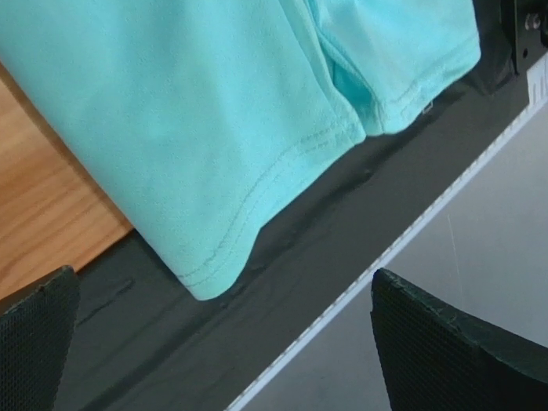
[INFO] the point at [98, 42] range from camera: 0.169 m
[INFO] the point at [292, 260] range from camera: 0.270 m
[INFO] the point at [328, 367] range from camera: 0.321 m
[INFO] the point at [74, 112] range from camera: 0.165 m
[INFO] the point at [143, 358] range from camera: 0.223 m
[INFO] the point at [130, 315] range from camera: 0.214 m
